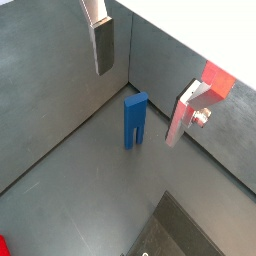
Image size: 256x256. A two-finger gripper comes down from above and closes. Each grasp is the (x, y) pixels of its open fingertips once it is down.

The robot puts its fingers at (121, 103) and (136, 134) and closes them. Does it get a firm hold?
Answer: Yes

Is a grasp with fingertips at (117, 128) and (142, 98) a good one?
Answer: Yes

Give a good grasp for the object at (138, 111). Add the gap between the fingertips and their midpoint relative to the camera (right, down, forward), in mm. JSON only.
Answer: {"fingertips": [[112, 123], [156, 106]], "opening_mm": 85, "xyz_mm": [18, -19, 279]}

